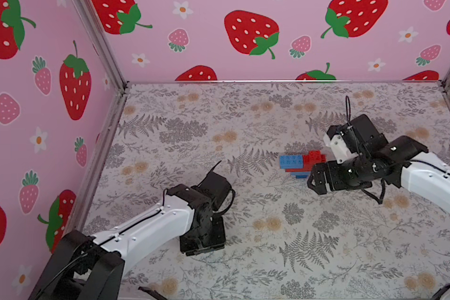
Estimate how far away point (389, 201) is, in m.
0.952
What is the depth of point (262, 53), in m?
1.180
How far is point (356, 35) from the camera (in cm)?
112.4
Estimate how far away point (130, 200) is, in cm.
95.3
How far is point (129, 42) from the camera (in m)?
1.134
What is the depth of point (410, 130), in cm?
110.6
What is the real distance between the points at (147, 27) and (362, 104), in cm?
74.9
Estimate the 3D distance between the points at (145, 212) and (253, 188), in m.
0.456
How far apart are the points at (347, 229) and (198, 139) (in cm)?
51.4
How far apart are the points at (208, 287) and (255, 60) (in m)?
0.709
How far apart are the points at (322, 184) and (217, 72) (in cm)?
65.1
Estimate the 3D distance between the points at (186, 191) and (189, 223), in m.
0.068
